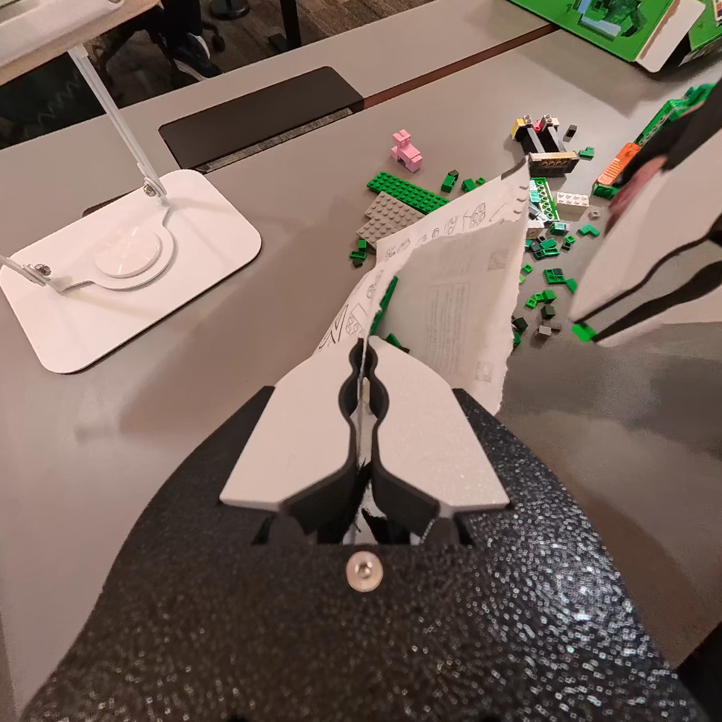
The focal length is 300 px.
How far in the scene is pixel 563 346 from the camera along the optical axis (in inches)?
10.71

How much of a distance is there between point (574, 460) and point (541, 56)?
56.3 centimetres

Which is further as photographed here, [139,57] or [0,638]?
[139,57]

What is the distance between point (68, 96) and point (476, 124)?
1.634 m

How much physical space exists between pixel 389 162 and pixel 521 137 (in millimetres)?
165

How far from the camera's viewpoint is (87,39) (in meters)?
0.189

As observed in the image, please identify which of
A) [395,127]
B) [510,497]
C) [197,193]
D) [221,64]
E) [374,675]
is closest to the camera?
[374,675]

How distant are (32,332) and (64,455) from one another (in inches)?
4.95

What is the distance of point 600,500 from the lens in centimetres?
22.5

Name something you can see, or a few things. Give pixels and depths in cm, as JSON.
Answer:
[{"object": "torn white paper bag", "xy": [469, 281], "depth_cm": 11.6}, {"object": "green set box", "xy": [609, 27], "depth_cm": 42.2}, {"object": "grey table", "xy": [234, 390], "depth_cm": 26.0}, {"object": "green plate", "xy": [406, 191], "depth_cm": 33.6}, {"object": "black-and-tan build", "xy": [543, 144], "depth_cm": 36.5}, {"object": "green brick", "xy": [583, 332], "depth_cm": 12.6}]

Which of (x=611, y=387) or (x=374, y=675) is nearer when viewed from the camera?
(x=374, y=675)

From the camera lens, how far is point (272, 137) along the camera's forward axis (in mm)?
384

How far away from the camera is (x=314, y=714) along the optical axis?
0.037 meters

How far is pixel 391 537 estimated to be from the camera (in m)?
0.216

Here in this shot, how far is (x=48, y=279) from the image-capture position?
281 mm

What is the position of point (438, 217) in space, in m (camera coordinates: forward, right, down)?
(0.153, 0.039, -0.072)

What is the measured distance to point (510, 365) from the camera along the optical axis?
266 millimetres

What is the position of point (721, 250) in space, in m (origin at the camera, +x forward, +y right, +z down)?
(0.295, 0.350, -0.108)
